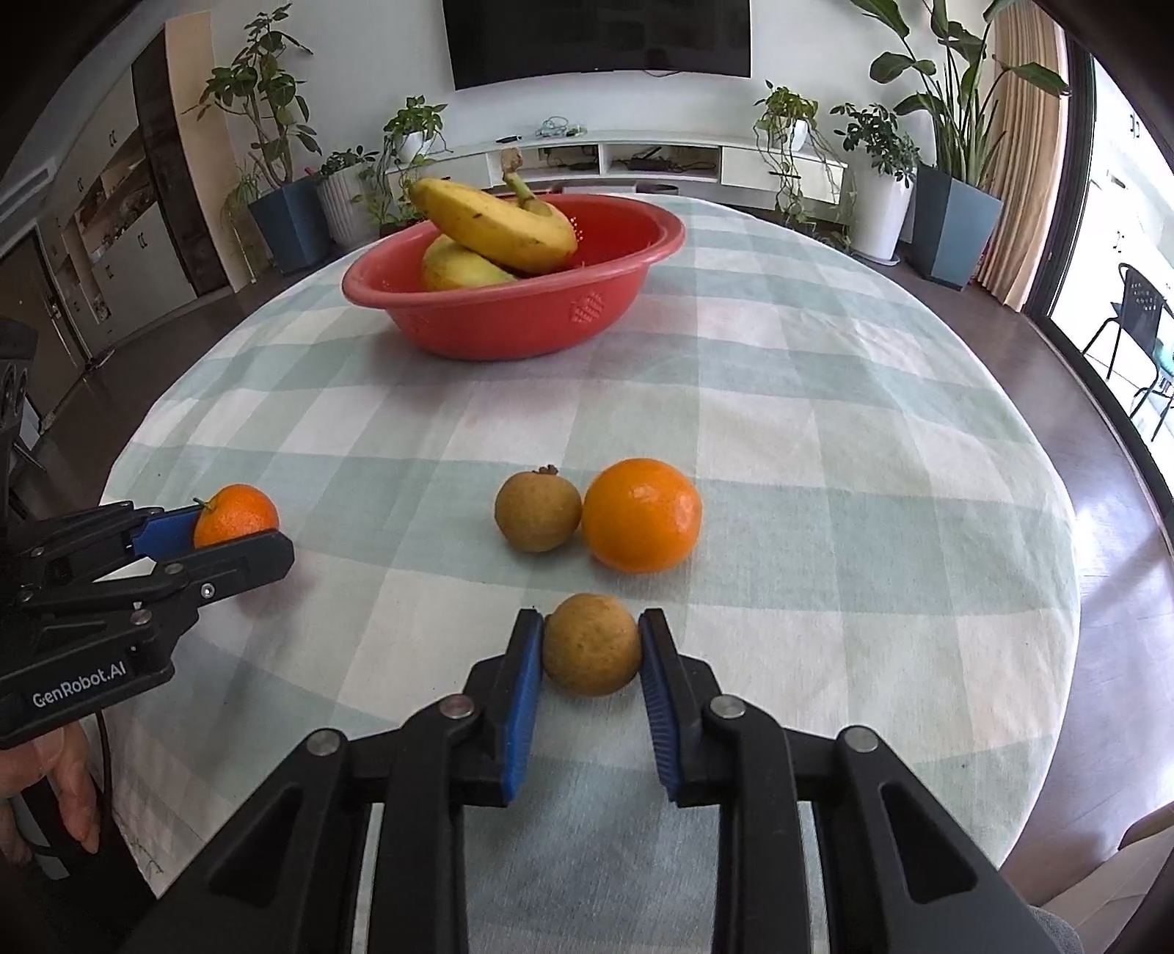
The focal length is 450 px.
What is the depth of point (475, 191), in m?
0.162
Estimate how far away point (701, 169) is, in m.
1.543
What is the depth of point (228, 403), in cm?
23.7
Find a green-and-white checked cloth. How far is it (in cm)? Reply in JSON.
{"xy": [882, 568], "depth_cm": 13.8}
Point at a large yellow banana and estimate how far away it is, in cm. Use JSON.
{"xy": [532, 240], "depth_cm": 18.7}
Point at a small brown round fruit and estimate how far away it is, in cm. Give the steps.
Position in the image: (588, 641)
Opposite edges: (591, 594), (591, 696)
Size in pixels = 696 - 594 = 102 px
True size: about 2.6 cm
Depth = focal length * true size / size in pixels = 450 * 2.6 / 102 = 11.5 cm
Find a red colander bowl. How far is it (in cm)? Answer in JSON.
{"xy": [548, 312], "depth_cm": 18.7}
